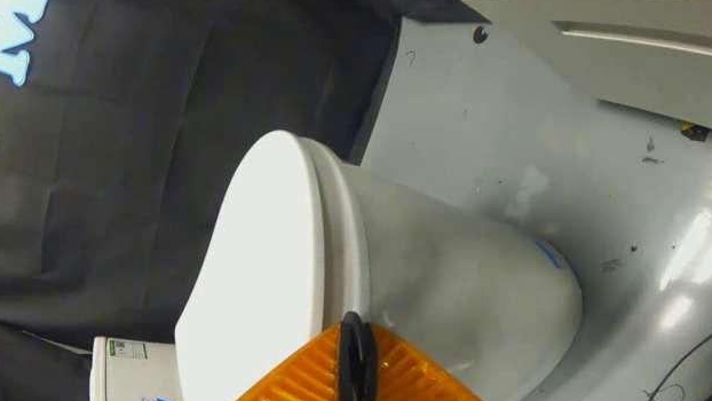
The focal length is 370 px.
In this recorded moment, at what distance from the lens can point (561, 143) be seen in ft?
1.745

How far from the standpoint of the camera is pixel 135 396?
0.380 meters

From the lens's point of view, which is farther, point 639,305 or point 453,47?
point 453,47

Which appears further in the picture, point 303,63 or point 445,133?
point 303,63

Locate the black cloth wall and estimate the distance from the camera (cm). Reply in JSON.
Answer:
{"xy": [136, 123], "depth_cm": 88.3}

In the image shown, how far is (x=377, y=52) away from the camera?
1.077m

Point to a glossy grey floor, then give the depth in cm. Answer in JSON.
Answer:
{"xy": [649, 228], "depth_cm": 38.7}

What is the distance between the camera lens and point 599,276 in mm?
439

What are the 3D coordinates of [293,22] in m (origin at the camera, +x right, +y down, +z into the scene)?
(-0.183, -0.582, 0.955)

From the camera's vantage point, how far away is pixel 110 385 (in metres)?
0.375

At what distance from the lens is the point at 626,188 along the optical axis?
16.75 inches

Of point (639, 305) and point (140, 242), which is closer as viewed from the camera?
point (639, 305)

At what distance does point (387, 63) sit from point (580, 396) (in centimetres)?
110.4

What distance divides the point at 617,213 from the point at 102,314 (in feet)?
4.416

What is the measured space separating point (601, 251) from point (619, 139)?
18.8 cm

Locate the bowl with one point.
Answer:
(468, 285)

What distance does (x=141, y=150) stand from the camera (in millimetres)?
911

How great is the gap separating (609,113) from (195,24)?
1.003 meters

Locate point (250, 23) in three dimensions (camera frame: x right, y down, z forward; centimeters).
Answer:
(-30.1, -56.1, 91.1)

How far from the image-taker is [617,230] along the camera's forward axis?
43.0cm
